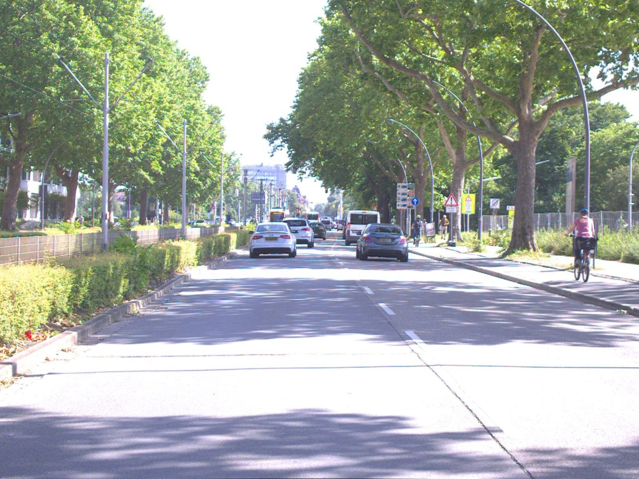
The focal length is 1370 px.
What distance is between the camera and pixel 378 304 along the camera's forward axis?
81.3 ft

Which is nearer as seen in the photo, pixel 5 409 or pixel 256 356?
pixel 5 409

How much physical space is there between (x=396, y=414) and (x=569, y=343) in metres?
7.45

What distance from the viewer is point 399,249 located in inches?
1982

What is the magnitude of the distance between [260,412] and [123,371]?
3429 millimetres

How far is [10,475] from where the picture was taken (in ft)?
27.1

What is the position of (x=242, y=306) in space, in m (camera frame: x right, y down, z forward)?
(-1.38, 1.19, 24.37)

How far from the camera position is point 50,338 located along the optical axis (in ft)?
54.3

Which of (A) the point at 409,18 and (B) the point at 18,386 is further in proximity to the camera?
(A) the point at 409,18

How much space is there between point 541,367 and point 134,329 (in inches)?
278

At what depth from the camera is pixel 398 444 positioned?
9406 millimetres

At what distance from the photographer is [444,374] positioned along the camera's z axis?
13.6m

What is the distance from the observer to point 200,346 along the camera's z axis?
16.7 m

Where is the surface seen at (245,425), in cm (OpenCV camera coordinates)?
(-54, 137, 1010)

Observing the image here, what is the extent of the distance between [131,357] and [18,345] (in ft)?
5.07

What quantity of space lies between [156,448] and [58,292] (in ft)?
25.0

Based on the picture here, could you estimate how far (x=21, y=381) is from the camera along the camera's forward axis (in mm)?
13195

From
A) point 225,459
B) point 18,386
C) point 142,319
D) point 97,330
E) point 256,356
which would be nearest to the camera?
point 225,459

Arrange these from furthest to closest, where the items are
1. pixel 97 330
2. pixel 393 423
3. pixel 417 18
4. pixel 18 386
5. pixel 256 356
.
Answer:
pixel 417 18 > pixel 97 330 > pixel 256 356 > pixel 18 386 > pixel 393 423

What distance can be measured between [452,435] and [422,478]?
1669 millimetres

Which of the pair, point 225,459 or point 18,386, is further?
point 18,386

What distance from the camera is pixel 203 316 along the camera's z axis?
72.1ft

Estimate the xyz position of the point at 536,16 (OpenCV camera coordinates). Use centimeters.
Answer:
(736, -749, 4642)
